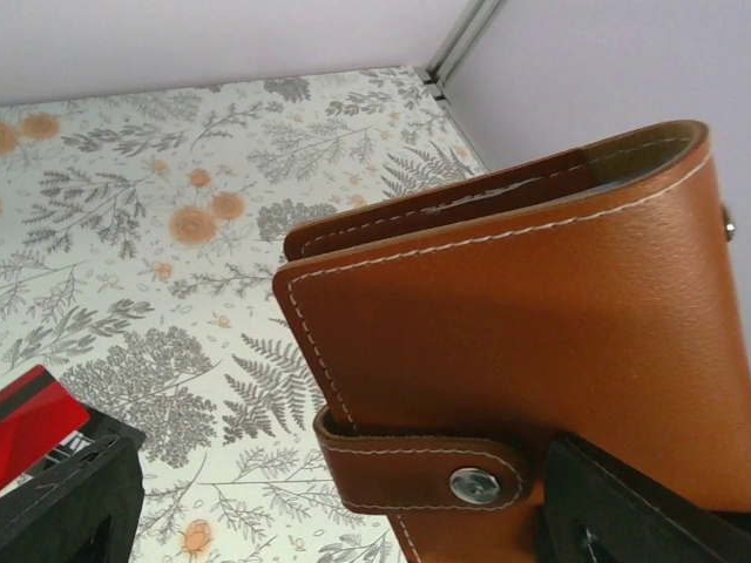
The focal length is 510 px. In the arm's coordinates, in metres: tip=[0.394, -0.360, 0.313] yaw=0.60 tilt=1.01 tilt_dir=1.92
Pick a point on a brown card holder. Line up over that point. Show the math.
Brown card holder: pixel (507, 302)
Where the gripper would land: (324, 473)
Error right in the image ≈ 0.015 m
Error up in the image ≈ 0.020 m
Image right, in the arm's axes = (cos(yaw), sin(yaw)) = (cos(0.60), sin(0.60)) = (0.825, 0.565)
Image up, in the arm's axes = (-sin(yaw), cos(yaw)) = (-0.565, 0.825)
Move = error right × image right + error up × image up = 0.015 × (0.825, 0.565) + 0.020 × (-0.565, 0.825) = (0.001, 0.025) m
Goal = tip + move = (0.394, -0.360) + (0.001, 0.025) = (0.395, -0.335) m
Distance to move = √(0.001² + 0.025²) = 0.025 m
Lined up already (within 0.02 m)? 0.025 ≥ 0.02, so no
